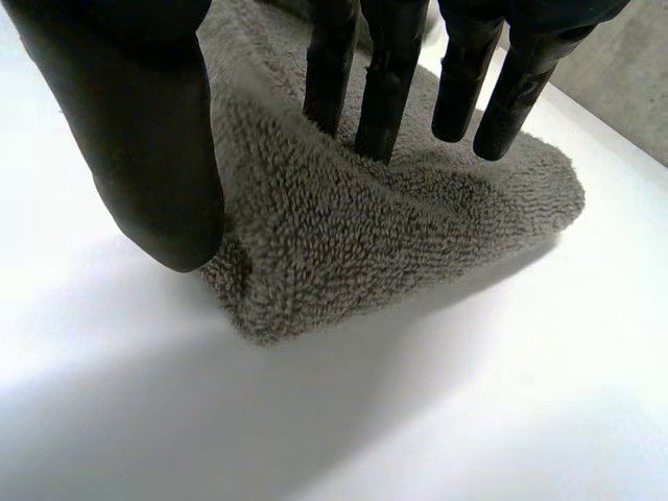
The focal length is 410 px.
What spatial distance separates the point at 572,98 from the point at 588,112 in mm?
36

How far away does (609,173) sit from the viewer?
0.474 metres

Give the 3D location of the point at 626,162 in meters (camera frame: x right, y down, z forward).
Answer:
(0.377, -0.108, 0.518)

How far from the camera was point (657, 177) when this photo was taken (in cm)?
51.1

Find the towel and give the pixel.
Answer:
(365, 240)

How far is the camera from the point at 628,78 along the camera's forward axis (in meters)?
0.590

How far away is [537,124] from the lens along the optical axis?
1.703ft

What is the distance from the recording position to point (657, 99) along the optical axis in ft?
1.866

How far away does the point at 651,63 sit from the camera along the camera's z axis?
22.34 inches

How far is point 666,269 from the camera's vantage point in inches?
14.93

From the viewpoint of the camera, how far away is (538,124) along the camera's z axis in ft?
1.703

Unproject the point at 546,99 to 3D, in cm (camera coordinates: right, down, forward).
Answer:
(31.9, -21.8, 60.2)
